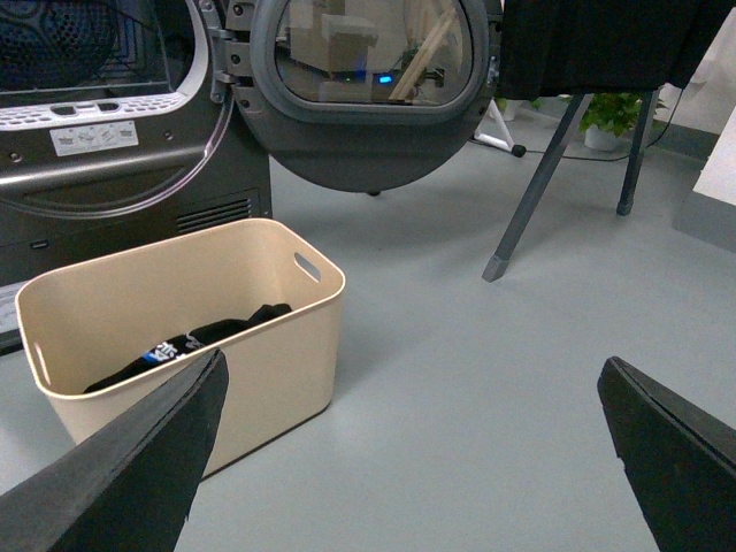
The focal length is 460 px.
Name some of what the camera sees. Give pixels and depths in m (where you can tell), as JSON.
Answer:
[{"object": "clothes hanger", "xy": [534, 185]}, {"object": "dryer", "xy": [115, 173], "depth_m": 0.775}]

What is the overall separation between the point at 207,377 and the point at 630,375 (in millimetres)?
84

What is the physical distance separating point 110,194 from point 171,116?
0.17m

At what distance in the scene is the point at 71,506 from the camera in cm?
5.8

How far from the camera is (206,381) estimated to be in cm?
8.9

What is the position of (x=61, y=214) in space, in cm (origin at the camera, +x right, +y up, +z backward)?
(-50.7, 11.3, -75.4)

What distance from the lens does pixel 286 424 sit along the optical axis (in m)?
0.66

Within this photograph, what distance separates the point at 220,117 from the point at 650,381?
2.859 ft

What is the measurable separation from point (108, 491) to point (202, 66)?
869 millimetres

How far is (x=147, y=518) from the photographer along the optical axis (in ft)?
0.24

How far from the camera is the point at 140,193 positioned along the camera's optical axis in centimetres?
81.2

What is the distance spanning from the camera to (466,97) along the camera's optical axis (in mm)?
918

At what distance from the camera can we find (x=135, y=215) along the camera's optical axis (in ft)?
2.69

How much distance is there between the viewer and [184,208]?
861 millimetres

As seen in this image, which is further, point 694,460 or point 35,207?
point 35,207

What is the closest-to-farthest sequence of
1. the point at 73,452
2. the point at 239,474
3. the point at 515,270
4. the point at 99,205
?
1. the point at 73,452
2. the point at 239,474
3. the point at 99,205
4. the point at 515,270

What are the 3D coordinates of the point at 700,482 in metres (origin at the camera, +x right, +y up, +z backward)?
(0.054, -0.032, -0.074)

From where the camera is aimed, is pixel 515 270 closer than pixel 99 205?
No
